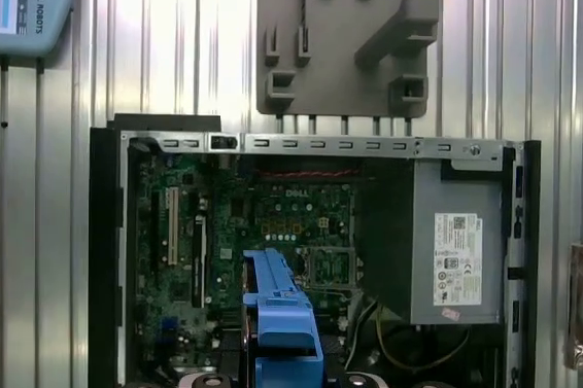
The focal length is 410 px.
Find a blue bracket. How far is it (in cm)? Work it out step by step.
Location: (290, 373)
Opposite edges: (258, 347), (318, 341)
Size in the image = √((318 − 258)² + (347 − 341)²) = 60 px
Actual size ≈ 2.0 cm
Distance = focal length × actual size / size in the image = 410 × 2.0 / 60 = 13.7 cm
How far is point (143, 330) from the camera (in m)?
0.460
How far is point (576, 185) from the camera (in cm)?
52.1
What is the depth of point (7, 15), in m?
0.435
